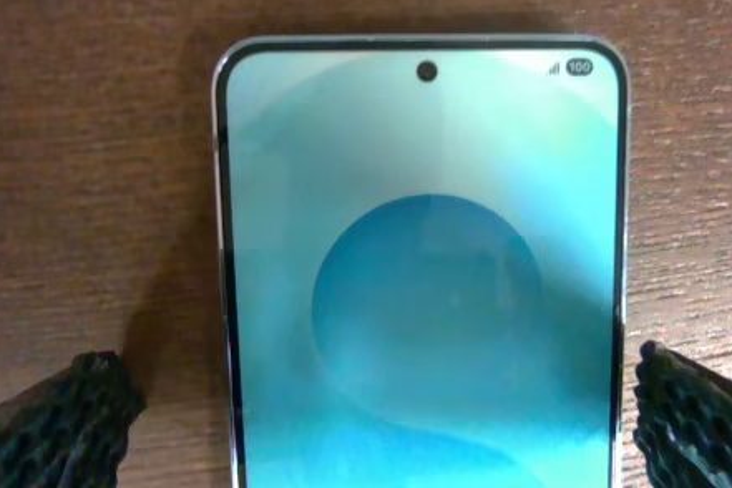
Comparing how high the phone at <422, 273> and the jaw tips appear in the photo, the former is higher.
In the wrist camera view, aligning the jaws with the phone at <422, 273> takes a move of 1 cm right and 2 cm up.
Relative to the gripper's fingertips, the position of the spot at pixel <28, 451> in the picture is lower.
